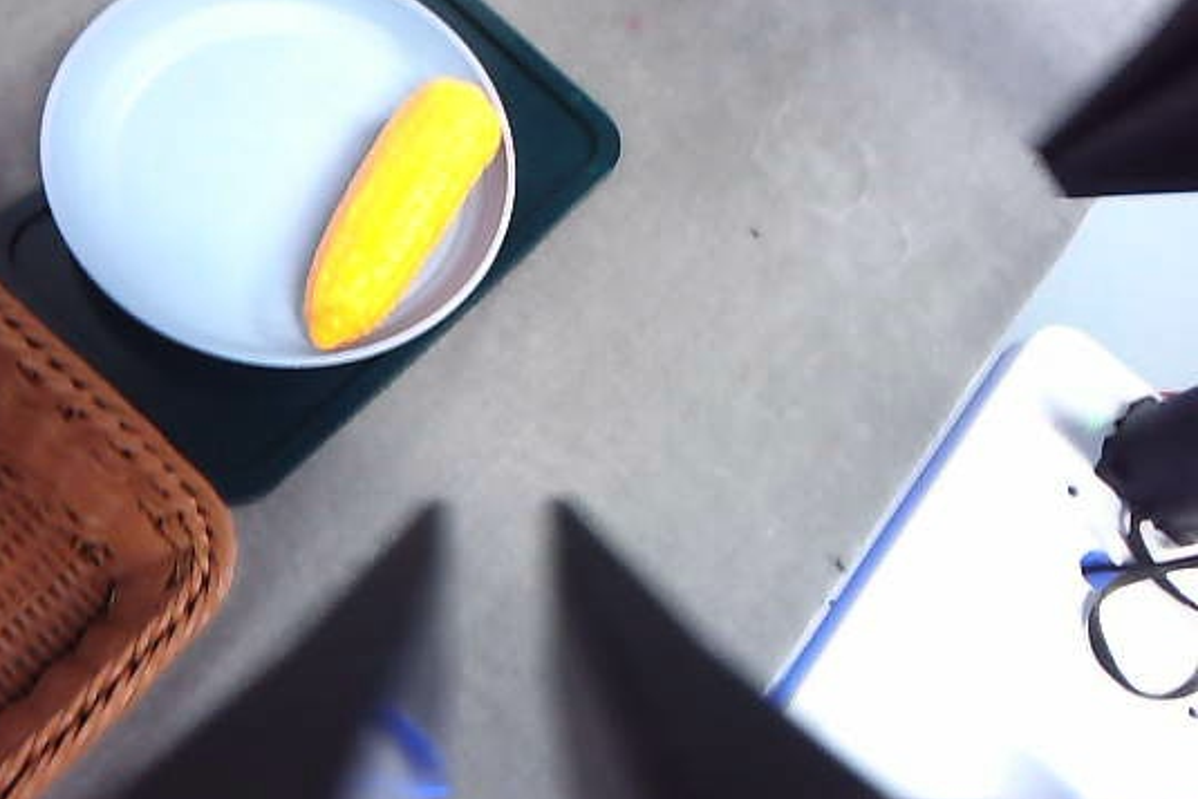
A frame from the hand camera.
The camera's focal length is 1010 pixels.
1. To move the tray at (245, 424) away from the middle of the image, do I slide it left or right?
left
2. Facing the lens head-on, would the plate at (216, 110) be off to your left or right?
right
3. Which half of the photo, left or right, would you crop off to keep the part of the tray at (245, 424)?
right
